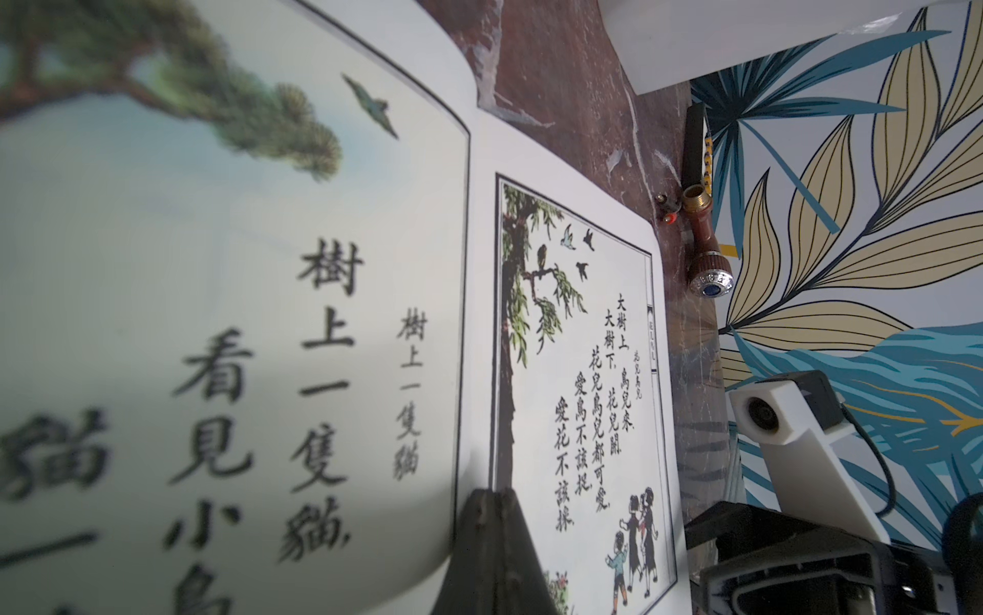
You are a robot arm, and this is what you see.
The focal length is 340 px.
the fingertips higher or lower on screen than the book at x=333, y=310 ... lower
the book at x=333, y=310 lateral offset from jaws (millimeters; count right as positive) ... -32
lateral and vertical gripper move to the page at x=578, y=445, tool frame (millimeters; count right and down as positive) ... [37, 25]
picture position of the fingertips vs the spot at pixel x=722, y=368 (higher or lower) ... lower
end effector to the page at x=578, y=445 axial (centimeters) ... 4.1
